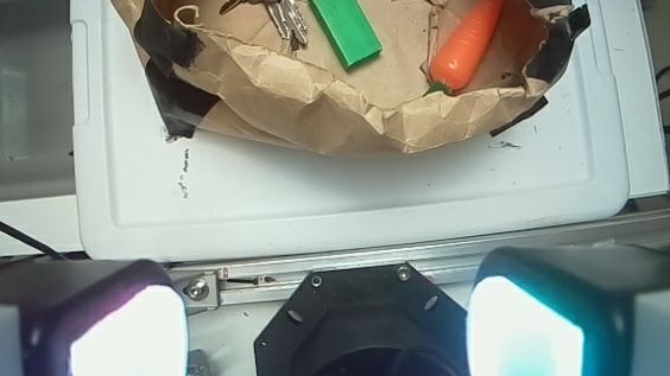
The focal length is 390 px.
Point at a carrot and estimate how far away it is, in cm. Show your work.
Location: (471, 37)
Endpoints: (460, 26), (488, 43)
Size in pixels = √((488 − 460)² + (43 − 26)²) = 33 px
Actual size ≈ 2.3 cm
Distance = focal length × actual size / size in pixels = 390 × 2.3 / 33 = 27.2 cm
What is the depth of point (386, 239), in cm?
28.5
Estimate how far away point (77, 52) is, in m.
0.309
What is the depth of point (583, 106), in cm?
29.2
